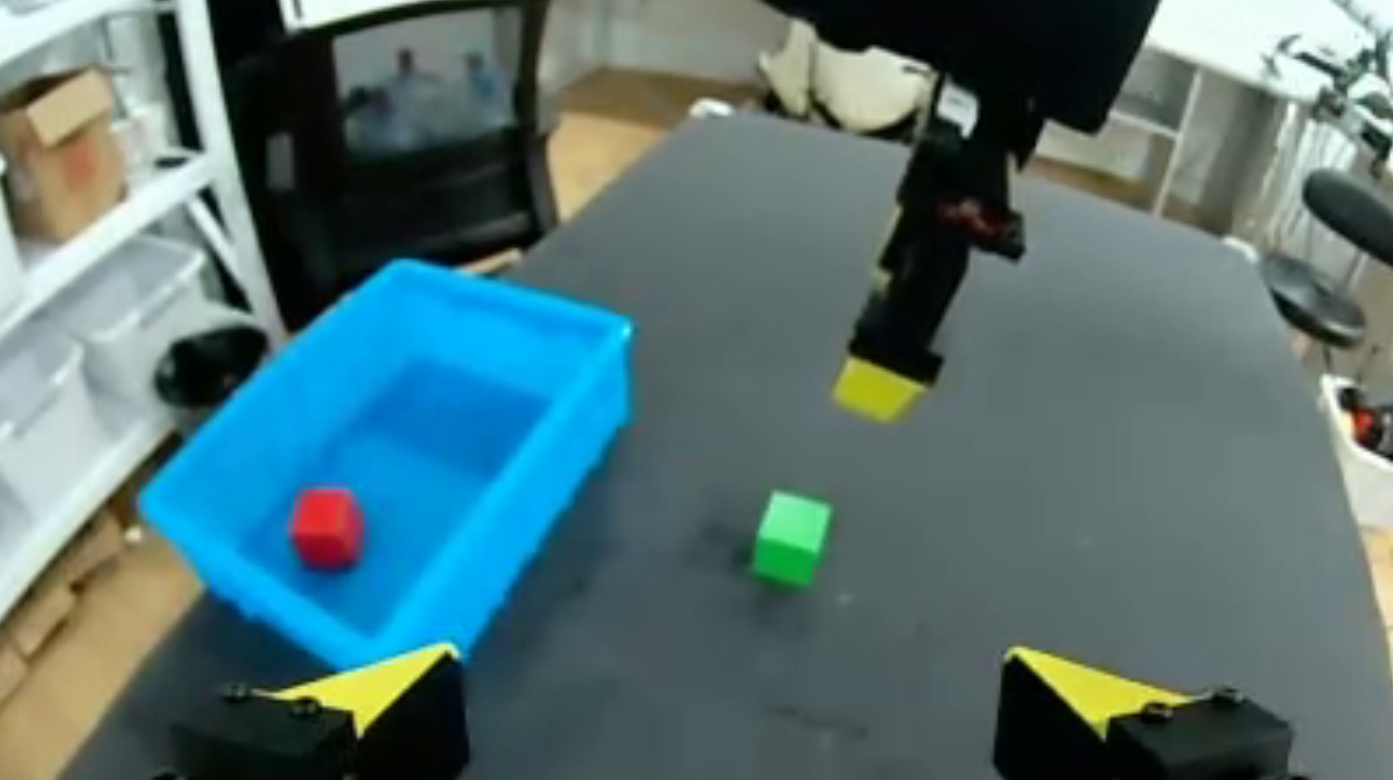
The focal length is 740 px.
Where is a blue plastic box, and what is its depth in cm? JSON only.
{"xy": [446, 396], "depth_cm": 43.5}
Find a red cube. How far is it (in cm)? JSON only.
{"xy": [330, 526], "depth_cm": 31.6}
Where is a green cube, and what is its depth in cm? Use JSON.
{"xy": [789, 547], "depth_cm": 34.1}
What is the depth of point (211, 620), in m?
0.295
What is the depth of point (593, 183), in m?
2.238
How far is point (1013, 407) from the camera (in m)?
0.475
